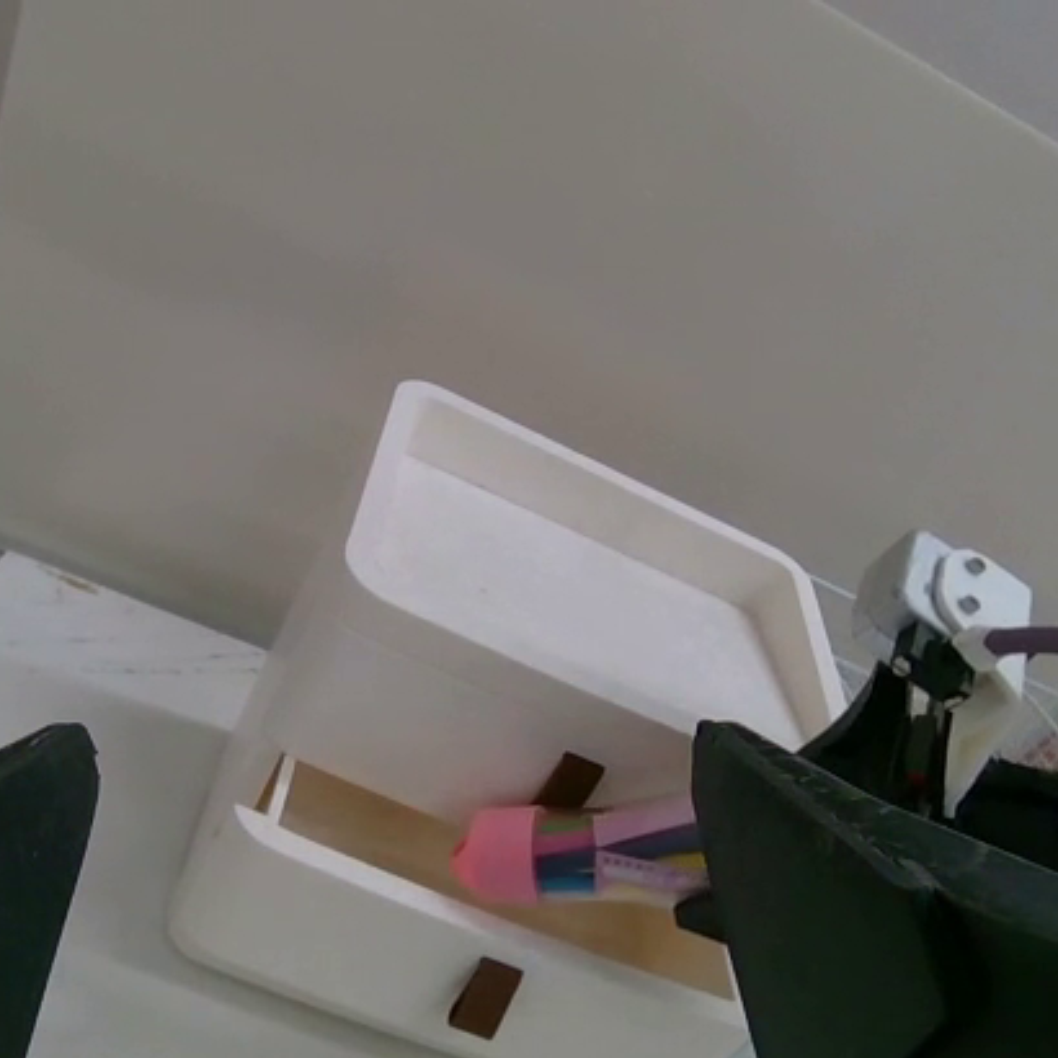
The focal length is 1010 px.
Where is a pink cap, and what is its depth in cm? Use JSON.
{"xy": [496, 852], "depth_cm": 43.0}
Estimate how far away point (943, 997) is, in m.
0.078
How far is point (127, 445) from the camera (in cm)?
72.9
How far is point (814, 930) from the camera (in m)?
0.103
